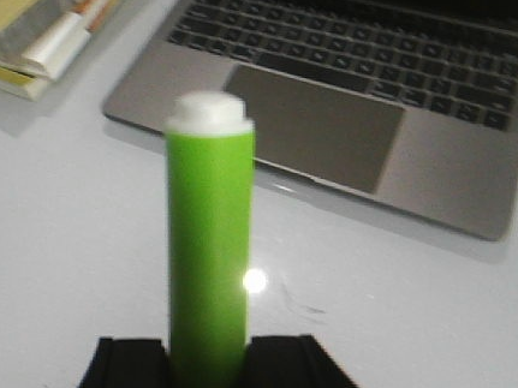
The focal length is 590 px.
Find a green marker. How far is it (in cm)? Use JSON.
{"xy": [209, 133], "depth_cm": 9.0}
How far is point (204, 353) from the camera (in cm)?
10.5
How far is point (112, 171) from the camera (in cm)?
44.7
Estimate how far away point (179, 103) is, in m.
0.09
